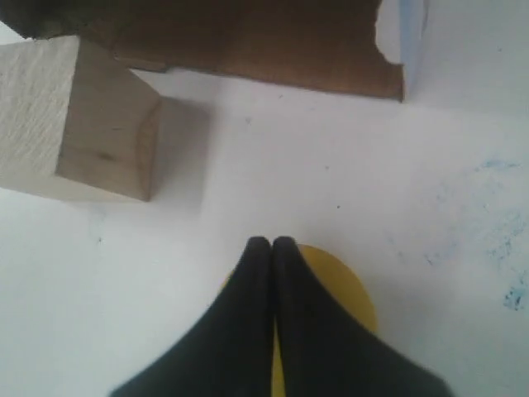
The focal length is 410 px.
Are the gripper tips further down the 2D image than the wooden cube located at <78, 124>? Yes.
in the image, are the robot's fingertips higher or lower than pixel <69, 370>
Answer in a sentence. In the image, the robot's fingertips appear higher than pixel <69, 370>.
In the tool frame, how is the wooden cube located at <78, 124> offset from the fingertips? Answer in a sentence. It's 7.8 cm to the left, 3.6 cm up and 7.0 cm forward in the gripper's frame.
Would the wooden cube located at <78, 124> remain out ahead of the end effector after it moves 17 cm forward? No.
